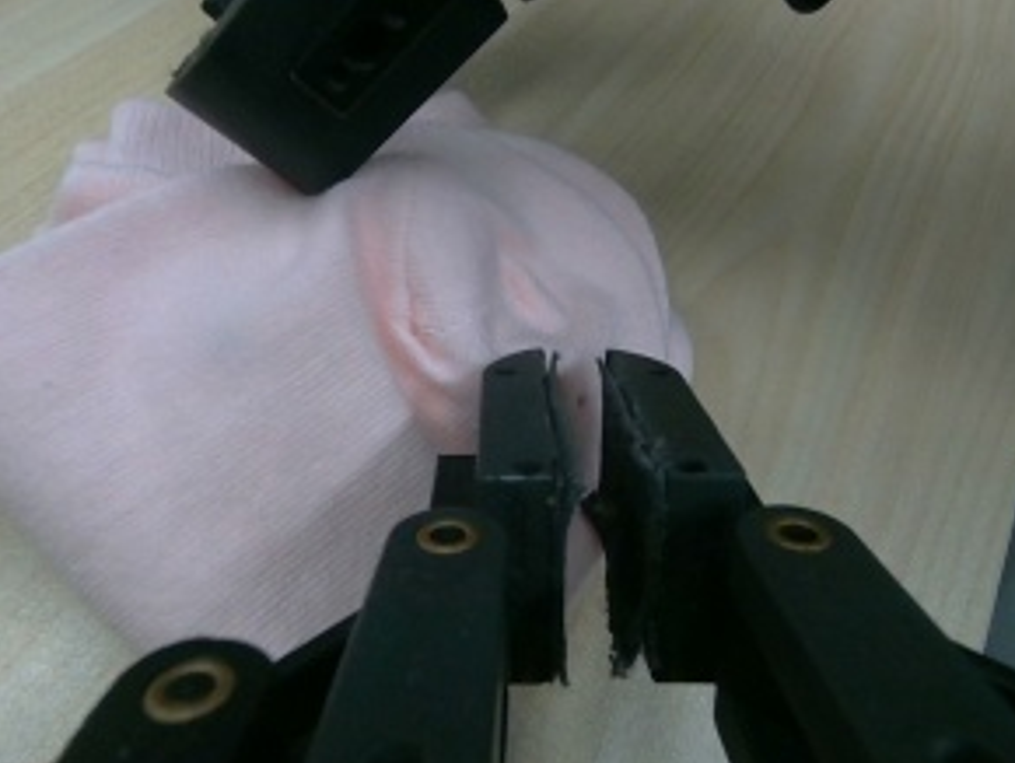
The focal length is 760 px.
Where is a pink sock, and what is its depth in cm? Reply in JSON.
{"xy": [229, 397], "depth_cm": 9.2}
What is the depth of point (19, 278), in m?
0.09
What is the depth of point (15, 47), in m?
0.14
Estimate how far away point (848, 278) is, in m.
0.16
